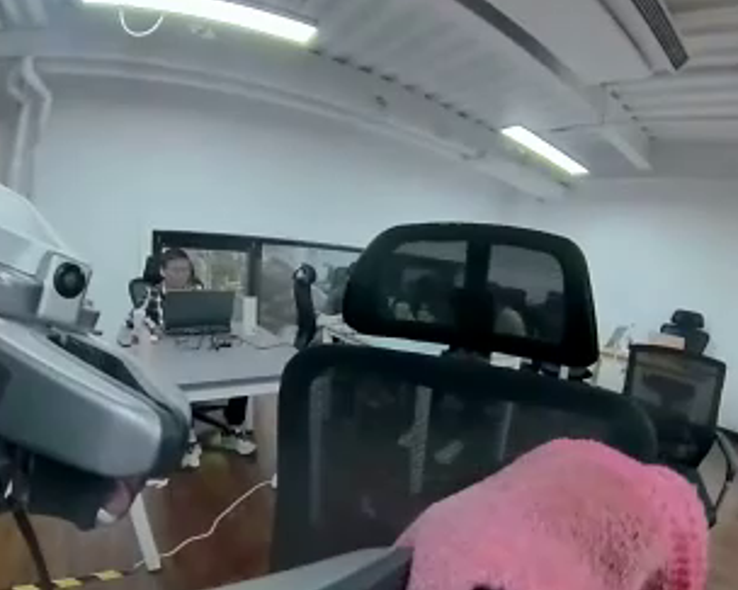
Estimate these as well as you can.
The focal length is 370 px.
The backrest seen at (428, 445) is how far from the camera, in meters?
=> 0.42
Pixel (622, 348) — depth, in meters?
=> 2.59
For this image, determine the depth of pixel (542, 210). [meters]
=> 4.69
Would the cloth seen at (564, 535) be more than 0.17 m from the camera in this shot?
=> no
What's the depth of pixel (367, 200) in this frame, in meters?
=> 3.79
